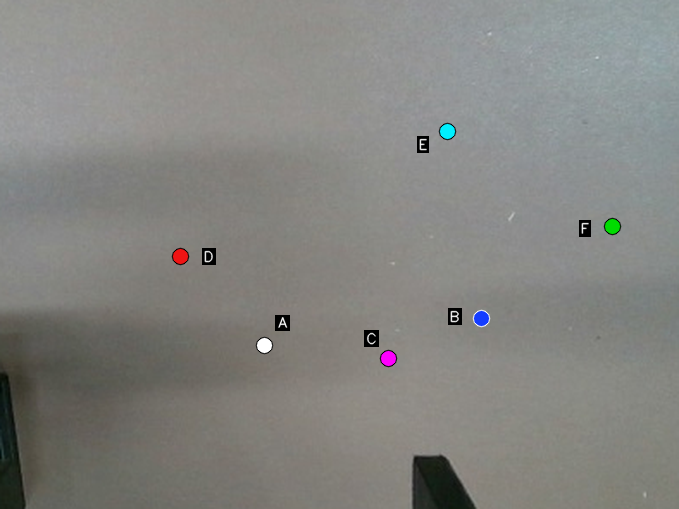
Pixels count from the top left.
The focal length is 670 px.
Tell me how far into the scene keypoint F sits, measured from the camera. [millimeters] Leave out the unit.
319
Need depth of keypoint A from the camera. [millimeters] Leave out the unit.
330
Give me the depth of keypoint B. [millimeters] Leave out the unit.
327
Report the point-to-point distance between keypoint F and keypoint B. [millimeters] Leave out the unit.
72
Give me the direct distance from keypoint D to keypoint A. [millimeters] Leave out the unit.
61
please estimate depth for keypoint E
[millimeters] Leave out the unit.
310
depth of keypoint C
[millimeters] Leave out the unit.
331
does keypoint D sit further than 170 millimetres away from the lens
Yes.
